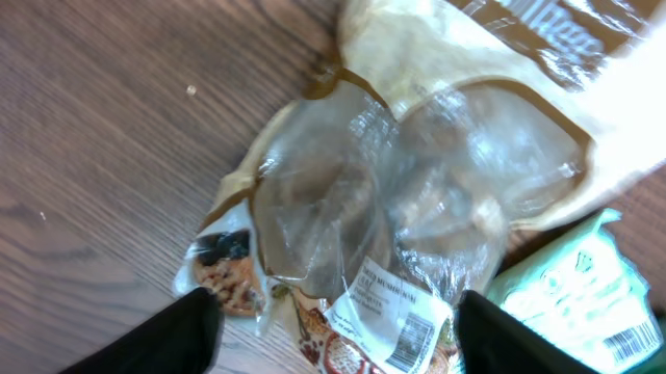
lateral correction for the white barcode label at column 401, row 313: Right by 2.3 cm
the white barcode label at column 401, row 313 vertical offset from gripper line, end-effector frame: Down by 1.4 cm
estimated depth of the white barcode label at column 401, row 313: 11.1 cm
